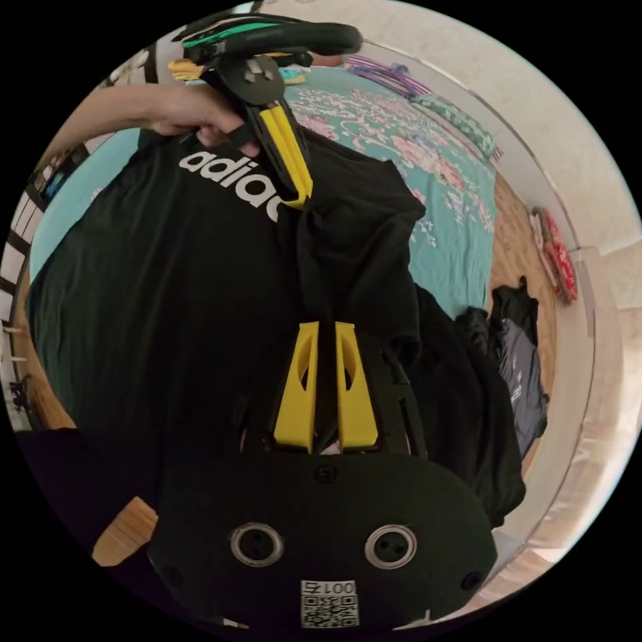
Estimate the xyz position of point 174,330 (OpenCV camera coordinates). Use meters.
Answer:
(-0.161, 0.004, 0.166)

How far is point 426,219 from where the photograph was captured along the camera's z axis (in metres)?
0.31

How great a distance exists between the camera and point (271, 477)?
0.04 m

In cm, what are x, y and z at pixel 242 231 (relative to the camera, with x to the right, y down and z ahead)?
(-9.9, -11.6, 20.2)

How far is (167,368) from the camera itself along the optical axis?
15.7cm

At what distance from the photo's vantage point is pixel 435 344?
7.24 inches

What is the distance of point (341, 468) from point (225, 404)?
0.17 meters

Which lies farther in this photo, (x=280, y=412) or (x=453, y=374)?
(x=453, y=374)

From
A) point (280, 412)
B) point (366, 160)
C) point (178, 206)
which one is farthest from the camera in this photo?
point (366, 160)

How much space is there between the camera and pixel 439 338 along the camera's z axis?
0.610 ft

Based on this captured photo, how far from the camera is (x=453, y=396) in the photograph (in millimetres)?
201

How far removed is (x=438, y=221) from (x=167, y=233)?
1.567 ft

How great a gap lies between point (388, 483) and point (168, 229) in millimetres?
308

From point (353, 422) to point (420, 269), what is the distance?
0.967ft

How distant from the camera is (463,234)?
0.34 m

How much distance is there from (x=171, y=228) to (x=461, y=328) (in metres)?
0.46

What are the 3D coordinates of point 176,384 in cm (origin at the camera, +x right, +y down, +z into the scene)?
(-15.6, 6.2, 15.7)

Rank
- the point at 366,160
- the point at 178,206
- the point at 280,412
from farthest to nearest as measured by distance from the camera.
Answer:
the point at 366,160
the point at 178,206
the point at 280,412

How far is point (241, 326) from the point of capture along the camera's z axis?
0.616 feet

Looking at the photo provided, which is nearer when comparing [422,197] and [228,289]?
[228,289]

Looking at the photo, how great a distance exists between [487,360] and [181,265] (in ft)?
1.56

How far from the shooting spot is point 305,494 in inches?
1.52
